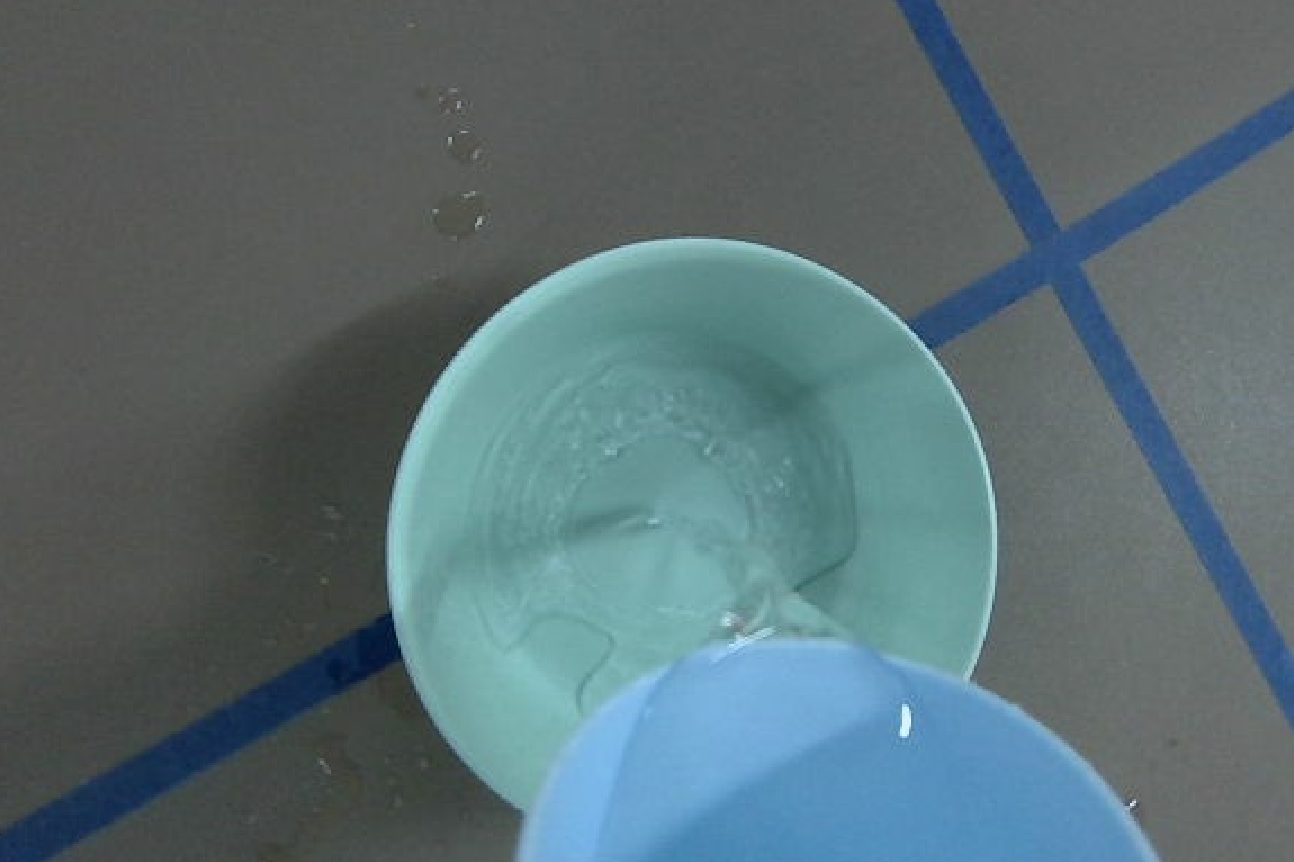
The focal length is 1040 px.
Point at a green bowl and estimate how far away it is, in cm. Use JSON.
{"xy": [692, 446], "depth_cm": 23.9}
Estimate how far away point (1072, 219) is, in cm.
27.1
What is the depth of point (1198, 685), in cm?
27.0
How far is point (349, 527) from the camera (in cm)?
22.8
